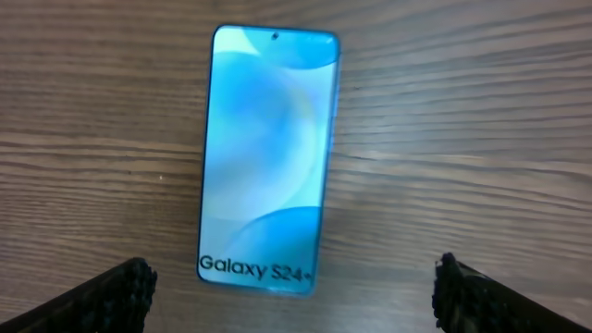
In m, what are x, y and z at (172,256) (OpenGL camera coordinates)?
(-0.083, -0.060, -0.199)

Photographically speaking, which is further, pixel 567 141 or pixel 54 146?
pixel 54 146

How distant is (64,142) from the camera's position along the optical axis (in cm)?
19.7

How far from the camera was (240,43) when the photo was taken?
0.572ft

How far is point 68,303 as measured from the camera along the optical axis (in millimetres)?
65

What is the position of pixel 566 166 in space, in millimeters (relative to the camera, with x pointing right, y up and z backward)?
(160, 1, -176)

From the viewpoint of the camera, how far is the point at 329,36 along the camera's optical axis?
0.559 ft

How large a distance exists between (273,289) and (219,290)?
3.8 cm

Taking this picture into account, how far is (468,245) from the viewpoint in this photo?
185 mm

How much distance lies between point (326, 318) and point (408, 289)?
56mm

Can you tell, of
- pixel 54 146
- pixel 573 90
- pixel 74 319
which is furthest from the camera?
pixel 54 146

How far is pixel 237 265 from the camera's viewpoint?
18.8cm

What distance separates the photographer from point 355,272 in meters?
0.191

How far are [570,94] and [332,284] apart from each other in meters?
0.180

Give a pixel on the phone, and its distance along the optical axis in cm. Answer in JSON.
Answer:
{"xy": [268, 158], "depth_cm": 17.9}

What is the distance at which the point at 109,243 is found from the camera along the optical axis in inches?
7.94

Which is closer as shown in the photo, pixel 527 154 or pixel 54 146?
pixel 527 154

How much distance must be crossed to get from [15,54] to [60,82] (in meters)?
0.035
